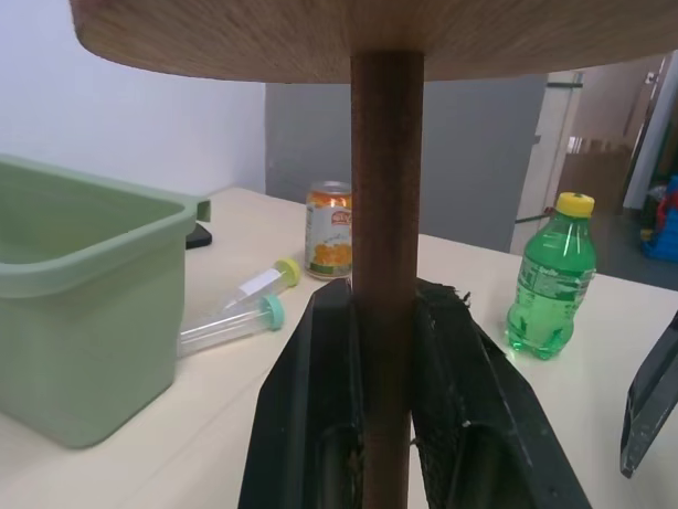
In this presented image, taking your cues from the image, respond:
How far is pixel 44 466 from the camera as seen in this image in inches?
10.59

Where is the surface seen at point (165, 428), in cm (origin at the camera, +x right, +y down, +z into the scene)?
(-12.2, 12.3, 30.5)

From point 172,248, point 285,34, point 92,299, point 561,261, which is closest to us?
point 285,34

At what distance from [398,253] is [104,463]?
0.287 metres

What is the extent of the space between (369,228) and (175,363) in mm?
309

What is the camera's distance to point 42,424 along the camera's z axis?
27.7cm

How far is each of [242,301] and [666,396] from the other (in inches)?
13.70

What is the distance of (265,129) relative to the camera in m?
0.911

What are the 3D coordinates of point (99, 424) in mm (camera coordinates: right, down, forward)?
(-156, 111, 283)

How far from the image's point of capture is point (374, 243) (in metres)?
0.076

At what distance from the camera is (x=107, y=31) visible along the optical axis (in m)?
0.062

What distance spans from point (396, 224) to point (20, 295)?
0.683 feet

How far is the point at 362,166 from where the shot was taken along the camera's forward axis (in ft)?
0.245

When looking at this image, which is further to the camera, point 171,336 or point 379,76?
point 171,336

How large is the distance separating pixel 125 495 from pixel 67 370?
8.2cm

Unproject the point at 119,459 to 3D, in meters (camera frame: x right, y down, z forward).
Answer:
(-0.141, 0.132, 0.278)

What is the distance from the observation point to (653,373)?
0.169 metres

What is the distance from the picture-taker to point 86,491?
0.257 metres

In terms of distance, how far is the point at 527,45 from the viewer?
7.0cm

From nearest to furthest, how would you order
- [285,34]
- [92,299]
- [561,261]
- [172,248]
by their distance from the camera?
1. [285,34]
2. [92,299]
3. [172,248]
4. [561,261]

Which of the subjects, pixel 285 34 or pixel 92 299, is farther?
pixel 92 299

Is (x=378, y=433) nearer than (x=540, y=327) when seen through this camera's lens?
Yes

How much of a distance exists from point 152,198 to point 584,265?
0.355 meters
